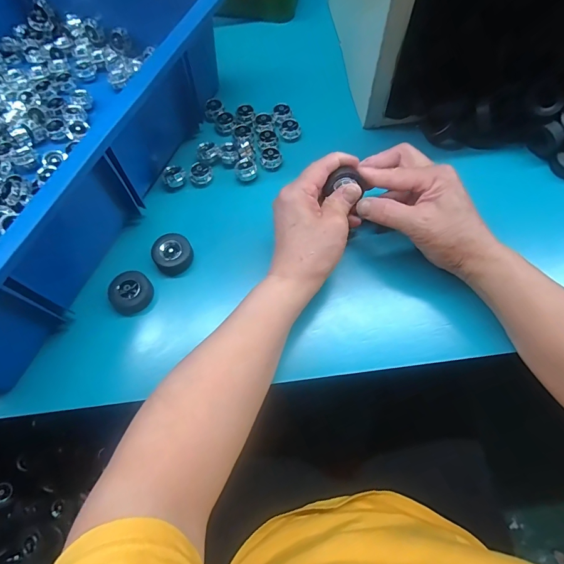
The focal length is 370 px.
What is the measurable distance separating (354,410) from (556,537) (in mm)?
824

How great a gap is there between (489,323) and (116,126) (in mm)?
365

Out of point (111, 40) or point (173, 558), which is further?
point (111, 40)

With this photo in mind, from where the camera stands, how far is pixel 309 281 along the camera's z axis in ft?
0.982

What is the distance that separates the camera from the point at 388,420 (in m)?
0.539

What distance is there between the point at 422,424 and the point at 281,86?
1.623 ft

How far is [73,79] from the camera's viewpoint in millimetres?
457

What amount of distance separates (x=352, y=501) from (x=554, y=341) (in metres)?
0.275

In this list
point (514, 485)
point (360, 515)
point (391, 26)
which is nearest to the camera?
point (391, 26)

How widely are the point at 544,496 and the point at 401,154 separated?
1.095 metres

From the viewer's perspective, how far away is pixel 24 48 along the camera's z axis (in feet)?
1.578

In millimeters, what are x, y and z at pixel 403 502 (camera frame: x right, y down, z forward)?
(134, 242, 406)

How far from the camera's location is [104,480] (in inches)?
9.25

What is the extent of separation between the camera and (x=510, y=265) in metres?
0.296

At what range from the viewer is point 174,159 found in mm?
420

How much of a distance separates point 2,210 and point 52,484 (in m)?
0.359

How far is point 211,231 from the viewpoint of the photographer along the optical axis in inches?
15.25

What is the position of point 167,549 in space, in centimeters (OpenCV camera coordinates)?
(-6.5, 15.0, 20.8)

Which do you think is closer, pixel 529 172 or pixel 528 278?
pixel 528 278

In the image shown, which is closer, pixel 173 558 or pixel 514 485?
pixel 173 558

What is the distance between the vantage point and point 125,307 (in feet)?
1.125

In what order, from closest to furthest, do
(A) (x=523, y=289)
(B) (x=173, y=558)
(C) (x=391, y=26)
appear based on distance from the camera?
(B) (x=173, y=558) → (A) (x=523, y=289) → (C) (x=391, y=26)

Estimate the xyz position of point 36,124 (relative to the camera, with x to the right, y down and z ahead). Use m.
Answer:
(-0.276, -0.177, 0.416)
